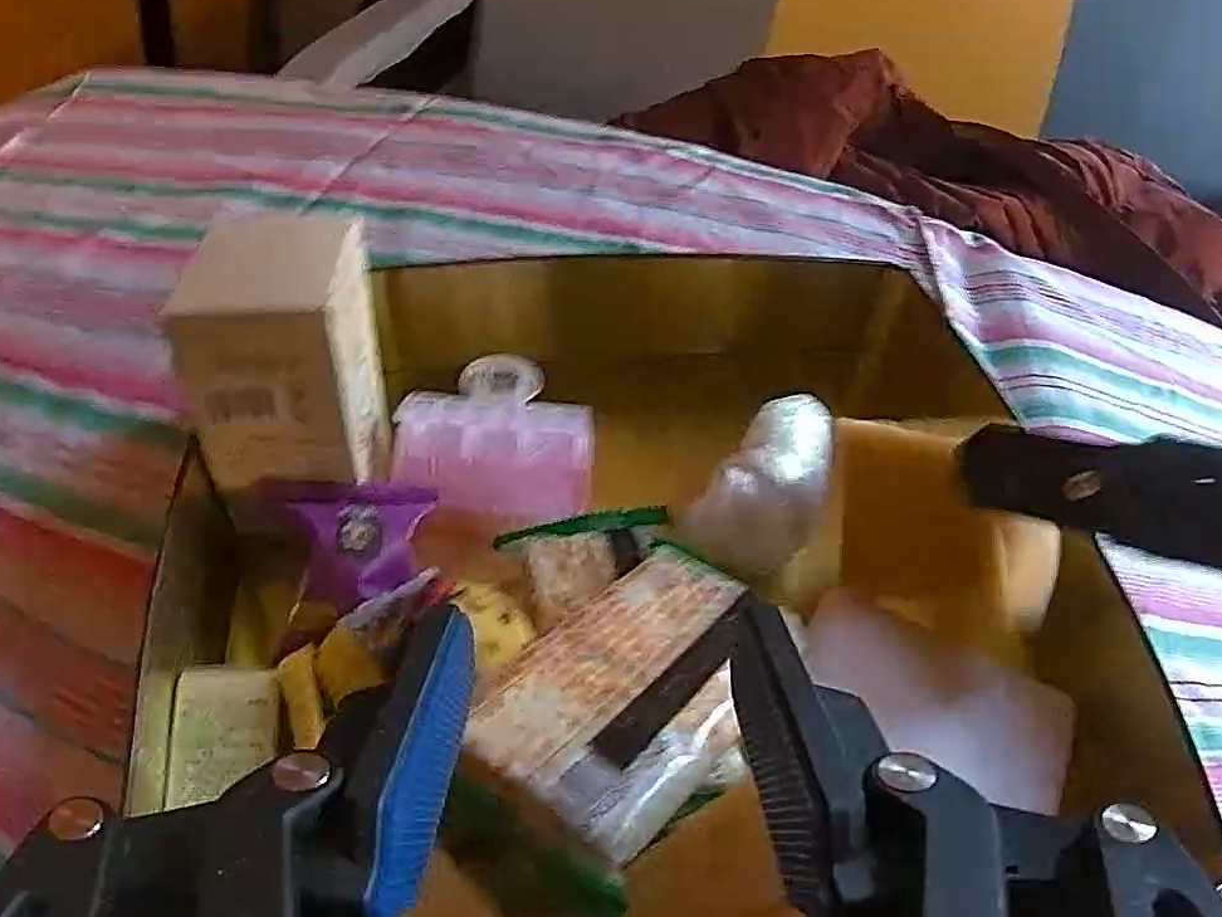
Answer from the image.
### To centre the dark red cloth seen at [1089, 206] in a zoomed-in view, which direction should the image itself be dragged, left or right?
left

### Suppose the image is mirrored across its vertical midline. Is the dark red cloth seen at [1089, 206] then left or right of centre?
left

